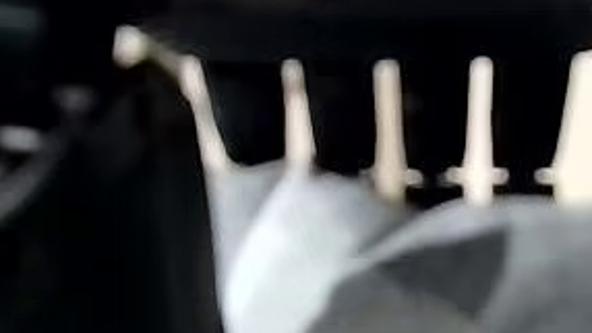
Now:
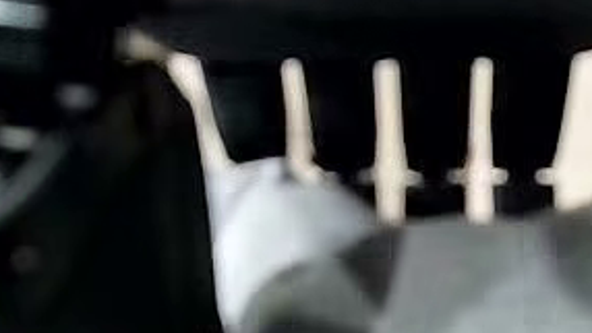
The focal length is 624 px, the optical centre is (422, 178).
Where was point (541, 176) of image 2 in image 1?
on the gripper
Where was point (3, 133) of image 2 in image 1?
on the gripper
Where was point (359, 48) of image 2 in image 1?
on the gripper
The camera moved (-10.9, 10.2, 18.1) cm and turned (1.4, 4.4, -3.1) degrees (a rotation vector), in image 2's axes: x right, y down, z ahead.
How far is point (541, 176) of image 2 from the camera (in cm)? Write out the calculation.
Same point in image 1: it moves with the camera, so can't triangulate
Estimated depth ≈ 13.4 cm
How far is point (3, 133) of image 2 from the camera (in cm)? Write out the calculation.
Same point in image 1: it moves with the camera, so can't triangulate
Estimated depth ≈ 6.6 cm
